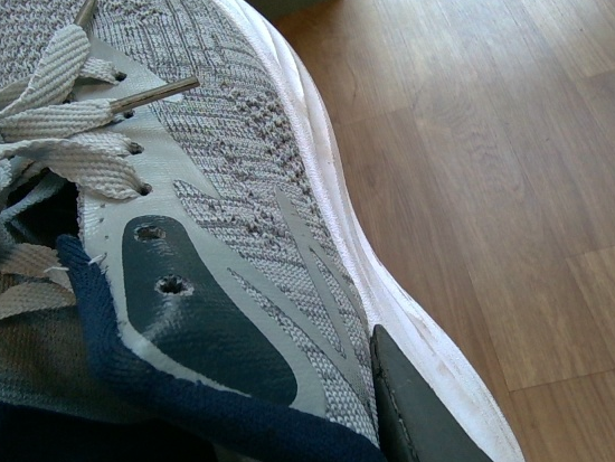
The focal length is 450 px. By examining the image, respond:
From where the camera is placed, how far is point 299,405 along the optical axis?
0.07 metres

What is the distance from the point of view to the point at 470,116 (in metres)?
0.62

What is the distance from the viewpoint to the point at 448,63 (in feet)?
2.20

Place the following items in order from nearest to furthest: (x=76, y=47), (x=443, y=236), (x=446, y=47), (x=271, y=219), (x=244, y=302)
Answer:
(x=244, y=302), (x=271, y=219), (x=76, y=47), (x=443, y=236), (x=446, y=47)

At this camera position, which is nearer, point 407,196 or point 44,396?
point 44,396

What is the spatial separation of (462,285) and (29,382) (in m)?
0.48

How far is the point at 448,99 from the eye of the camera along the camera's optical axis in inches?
25.20

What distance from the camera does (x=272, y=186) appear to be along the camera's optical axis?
3.86 inches

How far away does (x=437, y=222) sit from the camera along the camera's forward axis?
1.847ft

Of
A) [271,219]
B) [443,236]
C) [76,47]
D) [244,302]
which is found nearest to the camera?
[244,302]

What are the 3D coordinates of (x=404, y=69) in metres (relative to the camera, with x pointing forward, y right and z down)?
(0.687, 0.150, -0.249)

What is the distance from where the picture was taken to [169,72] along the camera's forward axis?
4.36 inches

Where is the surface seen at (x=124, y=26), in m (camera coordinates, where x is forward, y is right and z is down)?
(0.122, -0.049, -0.055)

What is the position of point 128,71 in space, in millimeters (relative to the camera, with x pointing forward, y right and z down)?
(108, -43, -38)

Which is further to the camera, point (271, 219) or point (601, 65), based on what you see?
point (601, 65)

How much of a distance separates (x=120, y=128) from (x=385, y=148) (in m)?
0.57

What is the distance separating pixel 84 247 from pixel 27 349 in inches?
2.13

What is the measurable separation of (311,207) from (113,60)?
0.197ft

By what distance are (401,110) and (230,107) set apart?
0.58m

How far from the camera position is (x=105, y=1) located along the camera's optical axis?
5.02 inches

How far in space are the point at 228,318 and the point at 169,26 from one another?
9.5cm

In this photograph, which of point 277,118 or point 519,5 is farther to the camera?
point 519,5

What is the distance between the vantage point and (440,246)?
0.55m
